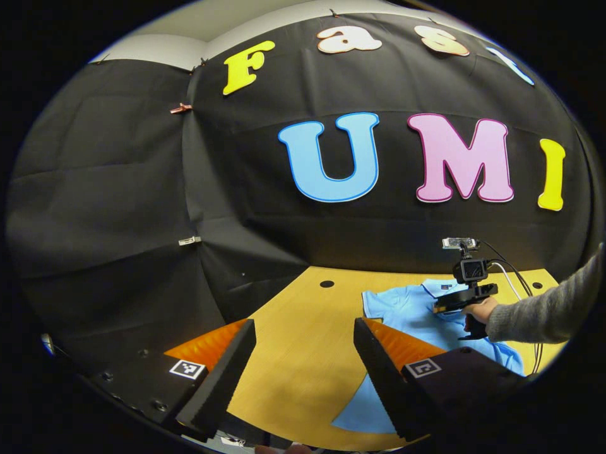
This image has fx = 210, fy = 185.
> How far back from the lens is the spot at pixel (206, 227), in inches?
The depth is 30.7 in.
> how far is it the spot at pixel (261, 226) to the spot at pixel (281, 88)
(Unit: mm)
Somewhere around 612 mm.
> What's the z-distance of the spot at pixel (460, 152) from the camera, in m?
I'd say 0.423 m.
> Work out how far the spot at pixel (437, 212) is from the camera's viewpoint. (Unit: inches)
Maybe 20.9 in.
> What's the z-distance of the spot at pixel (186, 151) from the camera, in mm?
Roughly 704 mm.
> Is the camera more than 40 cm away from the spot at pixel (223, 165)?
Yes.
